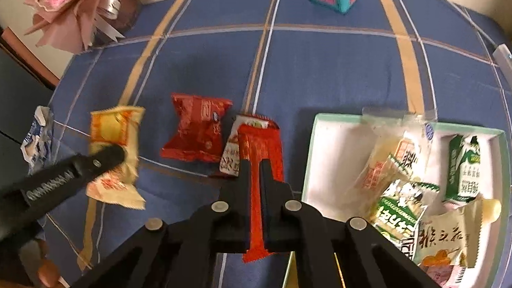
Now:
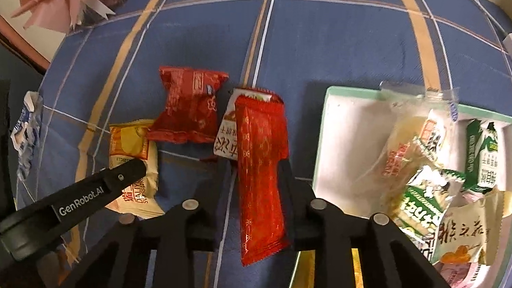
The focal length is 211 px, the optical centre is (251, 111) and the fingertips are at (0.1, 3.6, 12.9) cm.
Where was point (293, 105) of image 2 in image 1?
[287, 130]
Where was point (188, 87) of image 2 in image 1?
[197, 114]
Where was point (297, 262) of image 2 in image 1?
[289, 263]
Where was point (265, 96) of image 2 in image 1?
[263, 122]
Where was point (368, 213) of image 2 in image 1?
[347, 218]
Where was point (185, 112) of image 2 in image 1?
[194, 135]
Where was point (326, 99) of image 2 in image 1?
[314, 125]
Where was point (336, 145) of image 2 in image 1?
[325, 163]
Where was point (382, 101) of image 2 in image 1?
[364, 124]
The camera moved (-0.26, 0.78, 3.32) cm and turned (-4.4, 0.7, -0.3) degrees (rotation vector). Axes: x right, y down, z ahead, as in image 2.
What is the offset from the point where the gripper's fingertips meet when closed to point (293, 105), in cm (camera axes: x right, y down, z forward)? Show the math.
Match in image 1: (287, 130)
Lens distortion: small
Corrected for the turn = (287, 130) rotated by (4.4, -0.7, 0.3) degrees = (284, 114)
Disparity in x = 284 − 293 = -9 px, too small to triangulate
Depth by eye ≈ 19.7 cm
Right of the camera = (x − centre x) × depth ÷ focal length = (293 − 251) × 19.7 ÷ 211 = 3.9 cm
Down from the camera = (y − centre y) × depth ÷ focal length = (105 − 111) × 19.7 ÷ 211 = -0.6 cm
Offset = (right, down, depth) − fingertips = (3.9, -0.6, 19.7) − (0.1, 3.6, 12.9) = (3.8, -4.2, 6.8) cm
If I closed now, would that point be between the fingertips? no
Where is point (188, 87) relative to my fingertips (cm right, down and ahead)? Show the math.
Match in image 1: (197, 114)
Lens distortion: too large to triangulate
Depth by eye ≈ 18.6 cm
Right of the camera ≈ -5.8 cm
Down from the camera ≈ -2.2 cm
Offset = (right, down, depth) − fingertips = (-5.8, -2.2, 18.6) − (0.1, 3.6, 12.9) = (-5.9, -5.8, 5.7) cm
If I closed now, would that point be between the fingertips? no
